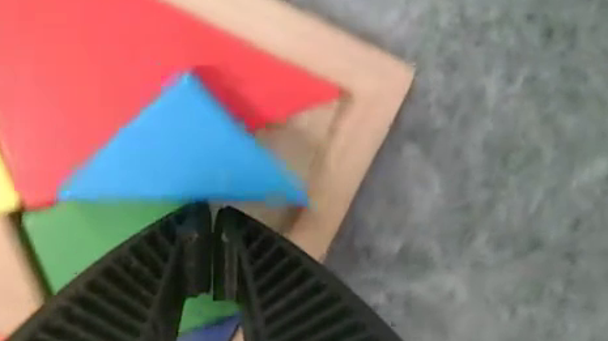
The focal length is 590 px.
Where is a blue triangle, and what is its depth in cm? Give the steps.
Location: (185, 148)
Edge pixels: (182, 201), (185, 75)
Size in the image = √((185 - 182)² + (201 - 75)²) = 126 px
Actual size ≈ 2.6 cm
Distance = focal length × actual size / size in the image = 590 × 2.6 / 126 = 12.2 cm
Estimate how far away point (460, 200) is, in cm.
13.7
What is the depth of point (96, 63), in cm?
12.0
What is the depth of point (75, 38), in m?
0.12
